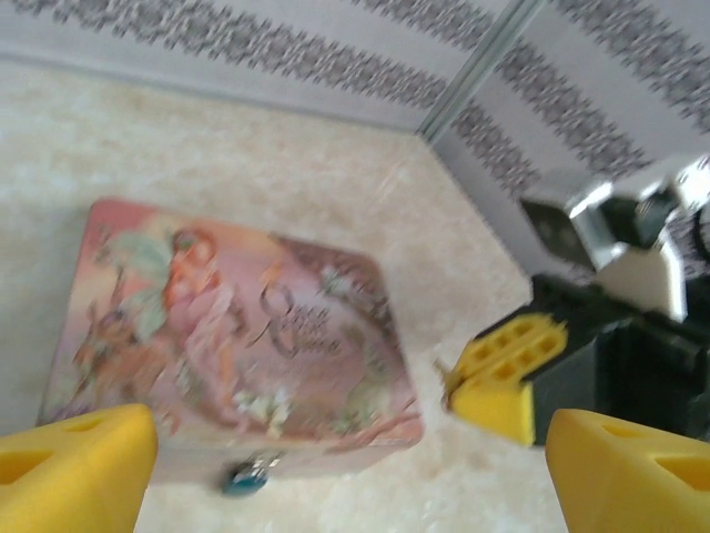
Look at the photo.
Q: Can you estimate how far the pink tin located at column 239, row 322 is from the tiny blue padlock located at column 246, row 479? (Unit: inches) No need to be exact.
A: My estimate is 4 inches.
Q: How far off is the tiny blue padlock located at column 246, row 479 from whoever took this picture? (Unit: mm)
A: About 280 millimeters.
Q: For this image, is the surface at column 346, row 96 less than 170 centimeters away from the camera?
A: Yes
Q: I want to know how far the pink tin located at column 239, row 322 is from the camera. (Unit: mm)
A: Somewhere near 304 millimeters.
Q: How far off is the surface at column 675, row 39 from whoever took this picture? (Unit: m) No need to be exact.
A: I'd estimate 0.62 meters.
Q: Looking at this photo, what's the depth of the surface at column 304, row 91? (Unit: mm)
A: It's 721 millimeters away.
